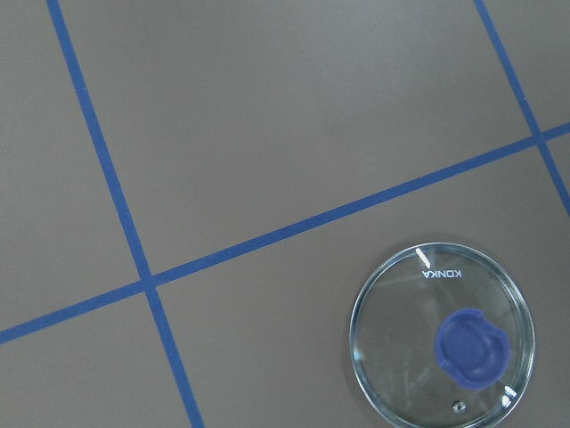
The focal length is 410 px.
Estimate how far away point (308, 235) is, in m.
0.380
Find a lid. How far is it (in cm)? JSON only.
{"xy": [442, 334], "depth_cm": 34.3}
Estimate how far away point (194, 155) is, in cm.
37.8
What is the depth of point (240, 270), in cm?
37.0
